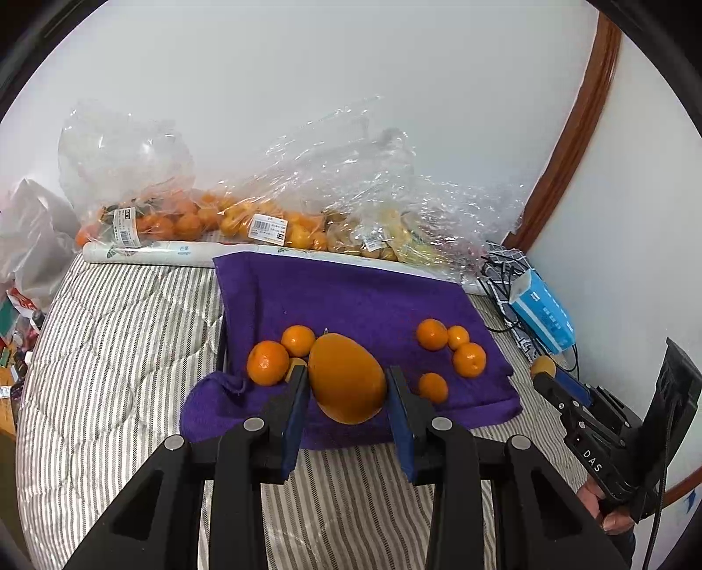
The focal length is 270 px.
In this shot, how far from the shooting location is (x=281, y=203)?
372 mm

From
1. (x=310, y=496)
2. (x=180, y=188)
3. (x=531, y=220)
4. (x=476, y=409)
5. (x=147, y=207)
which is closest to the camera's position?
(x=310, y=496)

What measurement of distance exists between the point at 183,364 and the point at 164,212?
0.740ft

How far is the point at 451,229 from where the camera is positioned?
1.356 feet

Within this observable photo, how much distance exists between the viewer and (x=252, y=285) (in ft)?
0.951

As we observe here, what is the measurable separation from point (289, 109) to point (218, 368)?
0.368 m

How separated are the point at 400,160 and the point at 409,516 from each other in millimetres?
488

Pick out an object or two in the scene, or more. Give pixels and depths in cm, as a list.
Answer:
- large orange mango (347, 377): 10.7 cm

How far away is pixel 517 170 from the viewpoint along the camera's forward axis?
0.494 meters

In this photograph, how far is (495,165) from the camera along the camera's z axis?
47.2 centimetres

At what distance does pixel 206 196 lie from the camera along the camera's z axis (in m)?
0.362

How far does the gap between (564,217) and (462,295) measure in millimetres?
456

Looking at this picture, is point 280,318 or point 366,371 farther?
point 280,318

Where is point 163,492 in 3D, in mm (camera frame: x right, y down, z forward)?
(-45, 47, 43)

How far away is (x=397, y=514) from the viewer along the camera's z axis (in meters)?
0.186

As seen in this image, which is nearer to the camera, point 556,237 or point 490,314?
point 490,314

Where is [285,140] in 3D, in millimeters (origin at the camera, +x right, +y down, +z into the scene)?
(-81, -226, 316)

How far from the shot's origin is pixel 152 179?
0.847 ft
